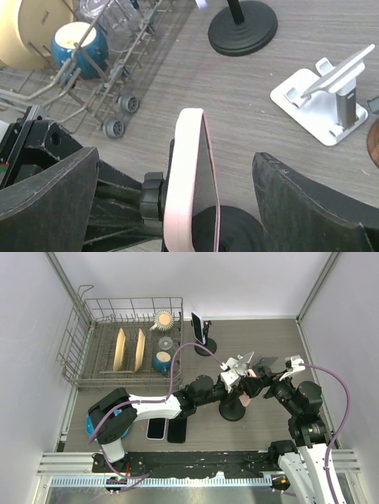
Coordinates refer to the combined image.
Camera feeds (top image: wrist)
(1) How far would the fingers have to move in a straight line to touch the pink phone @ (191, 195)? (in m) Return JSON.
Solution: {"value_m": 0.019}
